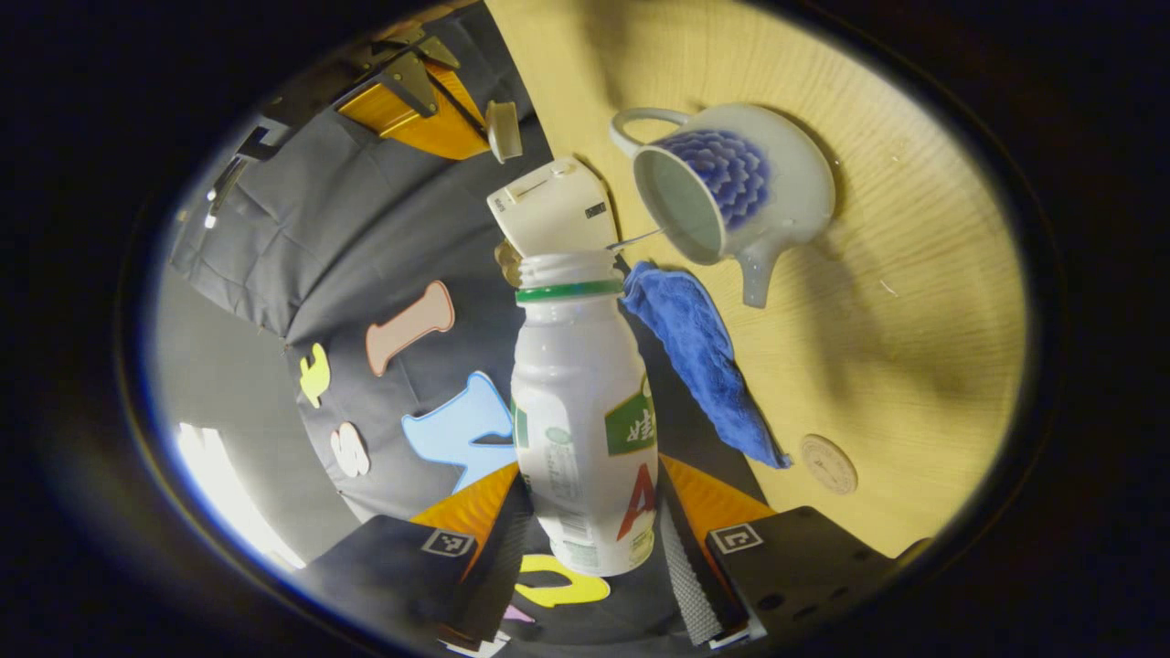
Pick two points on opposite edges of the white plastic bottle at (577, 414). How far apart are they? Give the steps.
Real span ~ 5.0 cm
Edge pixels: (513, 419), (653, 410)
Apparent span = sqrt((653 - 513)**2 + (419 - 410)**2) = 140 px
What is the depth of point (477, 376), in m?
0.574
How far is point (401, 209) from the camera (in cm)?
46.5
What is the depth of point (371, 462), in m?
0.596
